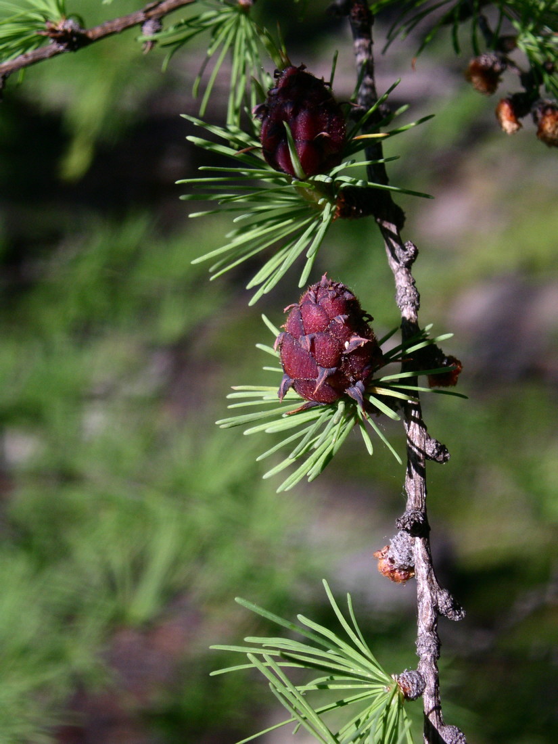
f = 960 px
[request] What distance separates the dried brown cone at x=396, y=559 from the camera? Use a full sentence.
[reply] The distance between the camera and the dried brown cone at x=396, y=559 comes out to 12.5 cm.
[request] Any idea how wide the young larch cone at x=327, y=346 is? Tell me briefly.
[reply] The young larch cone at x=327, y=346 measures 1.3 cm across.
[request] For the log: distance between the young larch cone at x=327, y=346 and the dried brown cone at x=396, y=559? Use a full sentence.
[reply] As the crow flies, the young larch cone at x=327, y=346 to the dried brown cone at x=396, y=559 is 3.0 cm.
